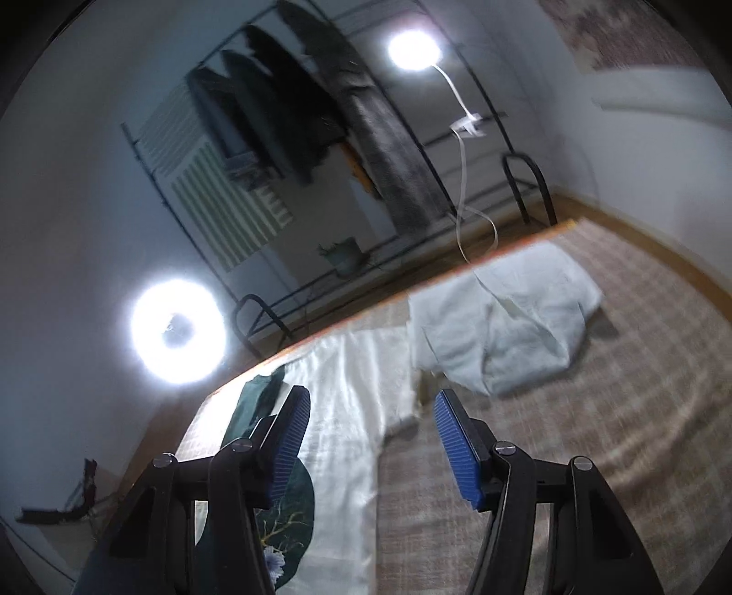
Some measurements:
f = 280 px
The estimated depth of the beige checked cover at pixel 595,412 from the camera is 0.19 m.
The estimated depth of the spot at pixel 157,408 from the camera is 2.18 m.
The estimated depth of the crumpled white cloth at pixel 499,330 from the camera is 0.32 m.
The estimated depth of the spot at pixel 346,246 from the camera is 1.10 m.
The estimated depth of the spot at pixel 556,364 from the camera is 0.25 m.
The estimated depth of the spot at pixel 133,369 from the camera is 2.05 m.
